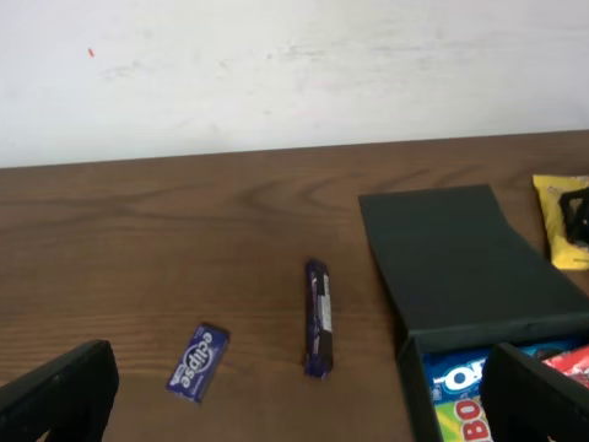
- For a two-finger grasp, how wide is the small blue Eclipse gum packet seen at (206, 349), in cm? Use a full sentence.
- The real-world width of the small blue Eclipse gum packet seen at (206, 349) is close to 4.0cm.
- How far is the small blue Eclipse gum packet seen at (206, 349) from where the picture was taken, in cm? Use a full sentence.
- From where the picture was taken, the small blue Eclipse gum packet seen at (206, 349) is about 44.3cm away.
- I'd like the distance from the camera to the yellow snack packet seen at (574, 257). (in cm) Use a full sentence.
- The yellow snack packet seen at (574, 257) appears at a camera distance of 49.5cm.
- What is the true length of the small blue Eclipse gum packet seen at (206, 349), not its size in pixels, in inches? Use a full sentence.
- The length of the small blue Eclipse gum packet seen at (206, 349) is about 3.1in.
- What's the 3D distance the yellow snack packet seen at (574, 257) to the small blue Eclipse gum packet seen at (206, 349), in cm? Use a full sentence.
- The 3D distance between the yellow snack packet seen at (574, 257) and the small blue Eclipse gum packet seen at (206, 349) comes to 46.2cm.
